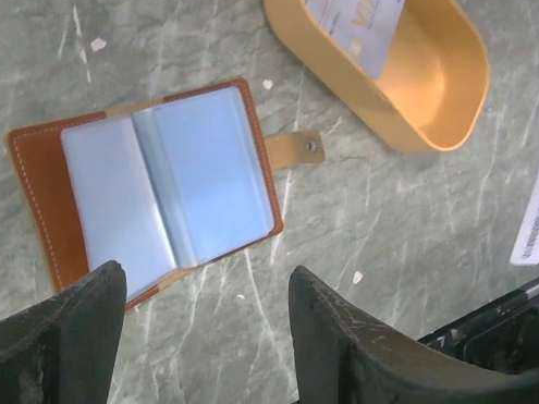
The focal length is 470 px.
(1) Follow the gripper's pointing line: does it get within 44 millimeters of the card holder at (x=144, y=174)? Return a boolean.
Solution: false
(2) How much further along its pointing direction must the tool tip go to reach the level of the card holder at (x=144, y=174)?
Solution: 0.099 meters
